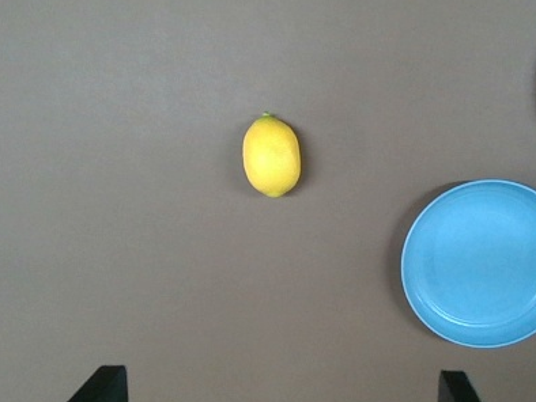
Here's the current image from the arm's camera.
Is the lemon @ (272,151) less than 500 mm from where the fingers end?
Yes.

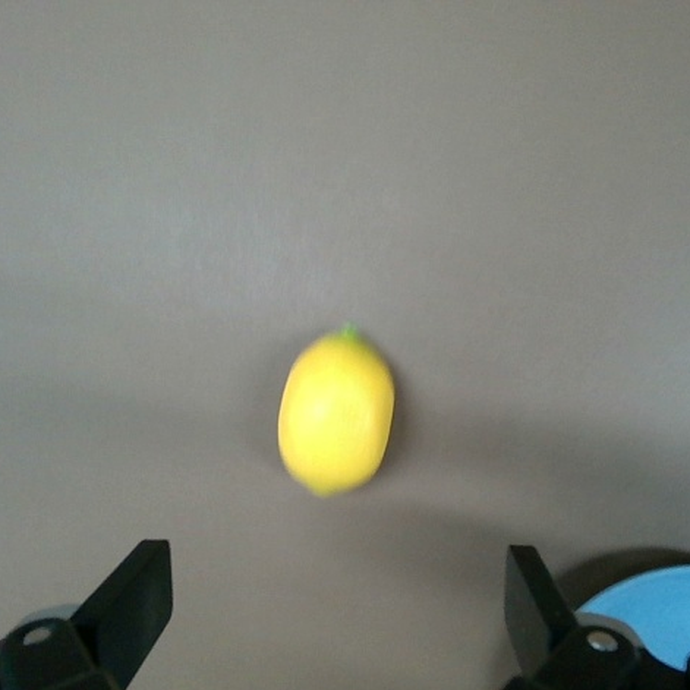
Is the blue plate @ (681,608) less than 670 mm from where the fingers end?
Yes.

